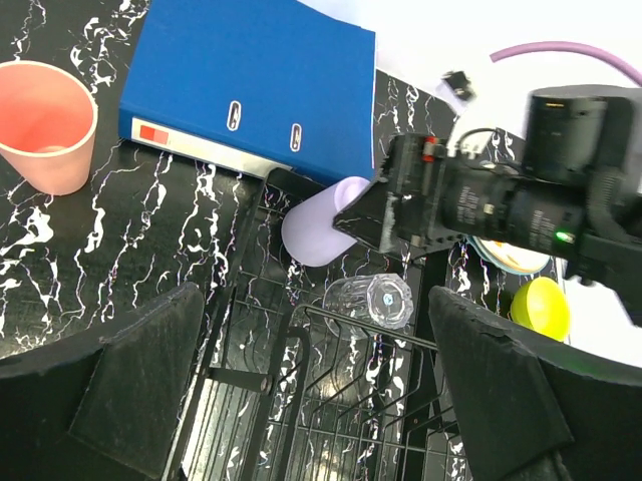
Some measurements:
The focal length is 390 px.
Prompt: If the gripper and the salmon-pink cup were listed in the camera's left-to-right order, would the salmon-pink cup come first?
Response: yes

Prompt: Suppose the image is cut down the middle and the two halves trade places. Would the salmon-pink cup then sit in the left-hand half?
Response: no

